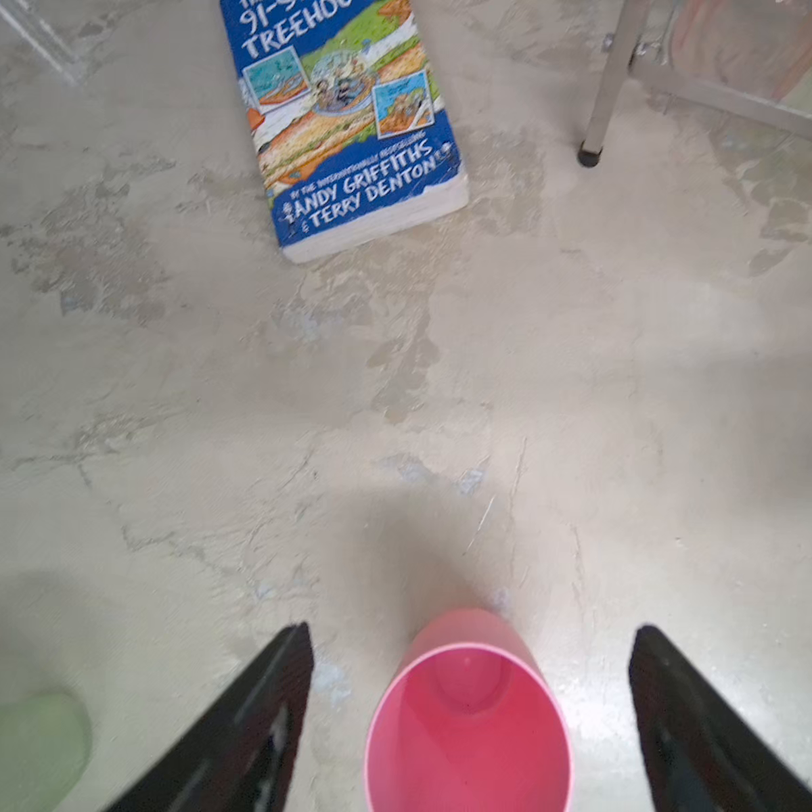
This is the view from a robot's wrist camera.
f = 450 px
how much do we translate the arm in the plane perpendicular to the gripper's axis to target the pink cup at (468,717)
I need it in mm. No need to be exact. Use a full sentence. You point straight at the pink cup at (468,717) after moving 2 mm to the right and 186 mm down.
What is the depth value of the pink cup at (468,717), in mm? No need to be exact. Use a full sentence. The estimated depth of the pink cup at (468,717) from the camera is 262 mm.
